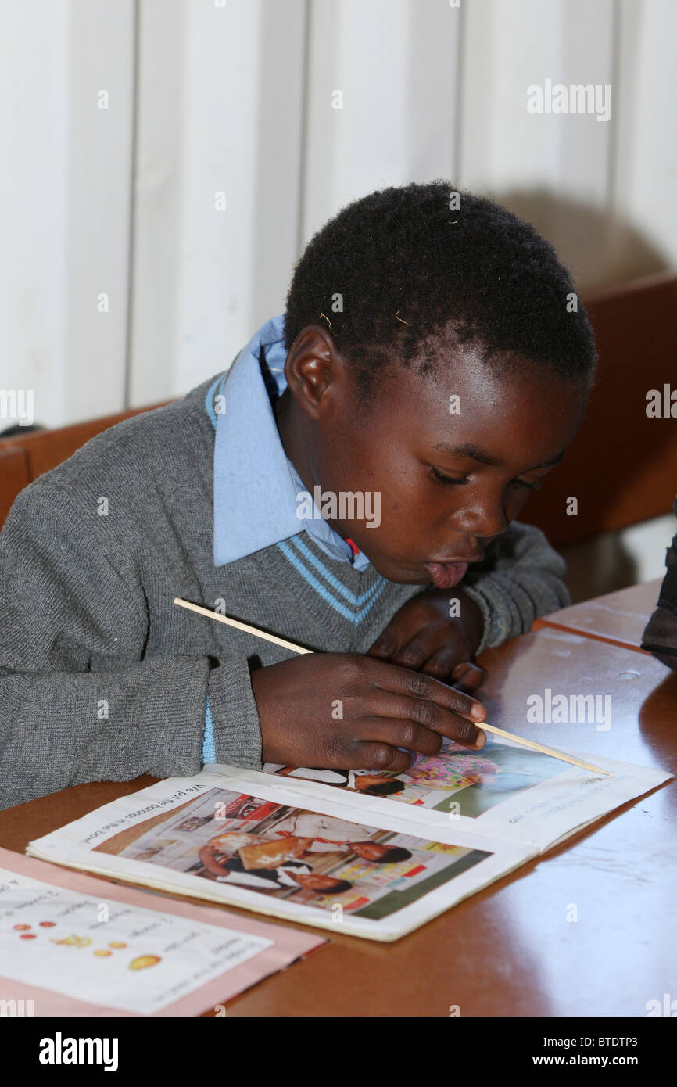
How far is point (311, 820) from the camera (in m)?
1.538
